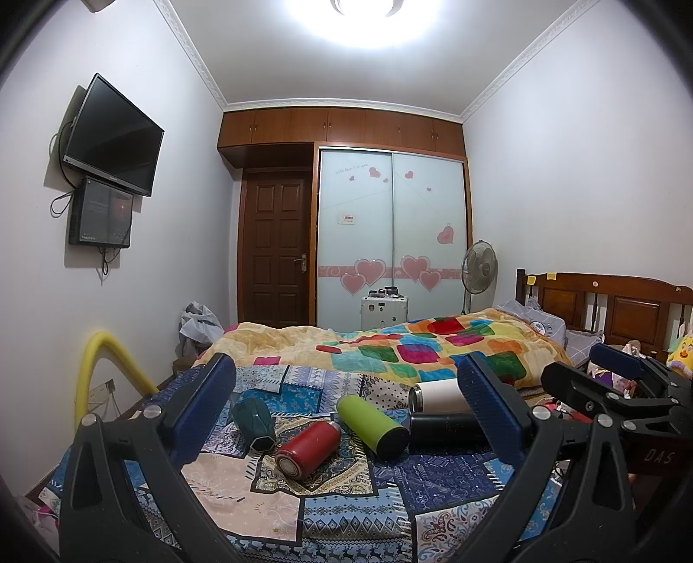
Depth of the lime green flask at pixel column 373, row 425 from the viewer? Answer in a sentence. The distance from the camera to the lime green flask at pixel column 373, row 425 comes out to 0.39 m.
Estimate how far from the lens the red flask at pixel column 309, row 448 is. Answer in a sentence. Along the camera's viewing axis, the red flask at pixel column 309, row 448 is 0.33 m out.
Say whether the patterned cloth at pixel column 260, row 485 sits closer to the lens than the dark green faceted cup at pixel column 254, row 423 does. yes
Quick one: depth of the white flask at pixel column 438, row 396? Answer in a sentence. From the lens, the white flask at pixel column 438, row 396 is about 0.47 m away.
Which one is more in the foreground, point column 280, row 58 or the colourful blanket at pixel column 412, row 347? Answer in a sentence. Comparing point column 280, row 58 with the colourful blanket at pixel column 412, row 347, the nearer to the camera is the colourful blanket at pixel column 412, row 347.
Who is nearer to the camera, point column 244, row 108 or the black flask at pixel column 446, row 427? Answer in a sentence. Depth-wise, of point column 244, row 108 and the black flask at pixel column 446, row 427, the nearer is the black flask at pixel column 446, row 427.
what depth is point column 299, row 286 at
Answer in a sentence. Point column 299, row 286 appears at a camera distance of 2.97 m.
